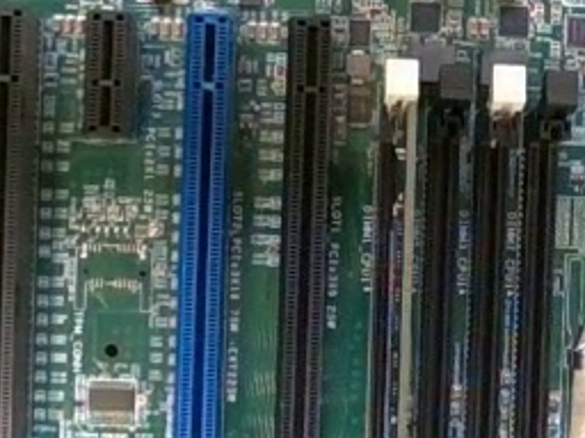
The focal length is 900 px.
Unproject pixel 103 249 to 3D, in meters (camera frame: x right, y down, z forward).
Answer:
(-0.040, 0.007, 0.191)

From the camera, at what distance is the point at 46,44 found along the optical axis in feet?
0.628

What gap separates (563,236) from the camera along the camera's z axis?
188mm

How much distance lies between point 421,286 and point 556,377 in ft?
0.114

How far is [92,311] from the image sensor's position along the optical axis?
0.627ft

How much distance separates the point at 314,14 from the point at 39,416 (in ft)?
0.338

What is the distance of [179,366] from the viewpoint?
0.183 meters

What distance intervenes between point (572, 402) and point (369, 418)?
4.3cm

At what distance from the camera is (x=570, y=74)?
173mm

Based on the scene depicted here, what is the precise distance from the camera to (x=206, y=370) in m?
0.183

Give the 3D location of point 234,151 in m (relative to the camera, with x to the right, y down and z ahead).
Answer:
(-0.012, -0.014, 0.190)

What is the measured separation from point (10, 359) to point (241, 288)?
4.9 centimetres

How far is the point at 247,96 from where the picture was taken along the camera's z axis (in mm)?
190

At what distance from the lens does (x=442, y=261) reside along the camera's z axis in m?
0.187

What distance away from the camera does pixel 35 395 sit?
0.192 m

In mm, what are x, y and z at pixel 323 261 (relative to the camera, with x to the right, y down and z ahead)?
(7, 9, 187)

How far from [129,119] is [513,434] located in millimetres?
103

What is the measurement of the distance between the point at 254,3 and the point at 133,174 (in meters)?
0.044
